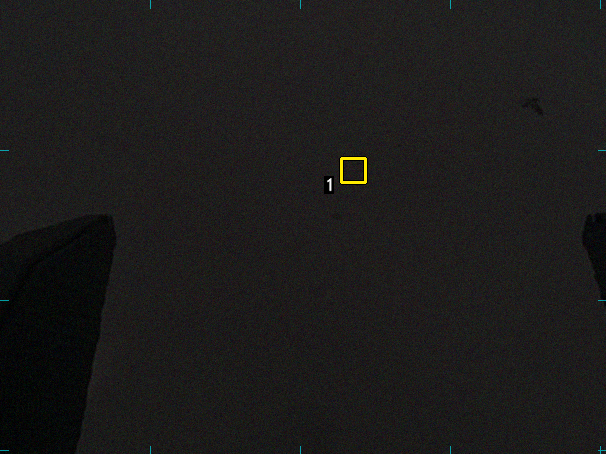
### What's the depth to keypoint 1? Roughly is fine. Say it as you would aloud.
twenty-one centimetres

